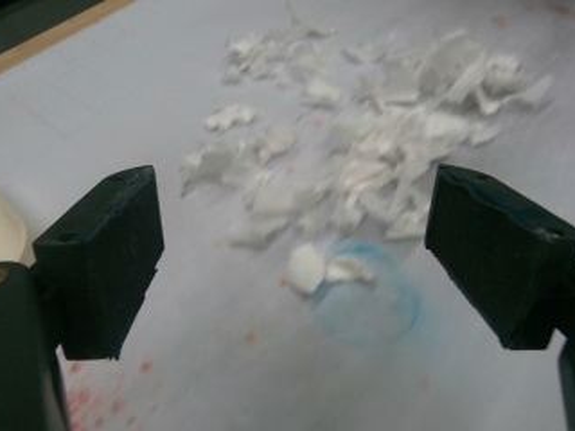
Q1. Depth comparison between point [178, 106] and point [169, 401]: which is farther?
A1. point [178, 106]

Q2. Depth to point [126, 277], please.
A2. 85 mm

Q3. How much distance separates the camera from point [410, 40]?
A3. 294 mm

Q4. Checking: how far is point [126, 277] from point [410, 40]?
A4. 285 mm

Q5. What is the depth value of point [362, 370]?
A5. 151 mm

